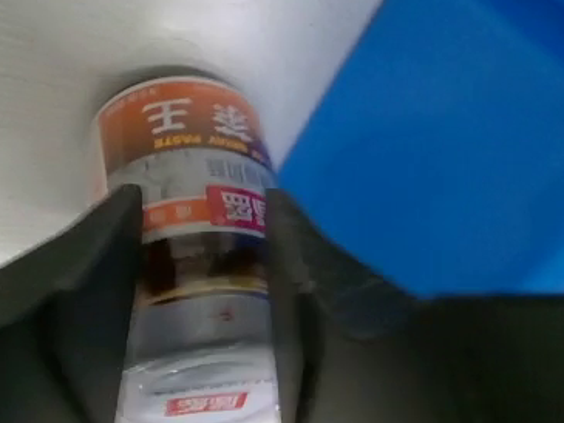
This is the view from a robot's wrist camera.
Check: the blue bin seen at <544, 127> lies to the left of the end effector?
no
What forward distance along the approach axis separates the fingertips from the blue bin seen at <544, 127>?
1.1 cm
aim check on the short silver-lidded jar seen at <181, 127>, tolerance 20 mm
yes
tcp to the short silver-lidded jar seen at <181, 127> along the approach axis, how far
2.8 cm
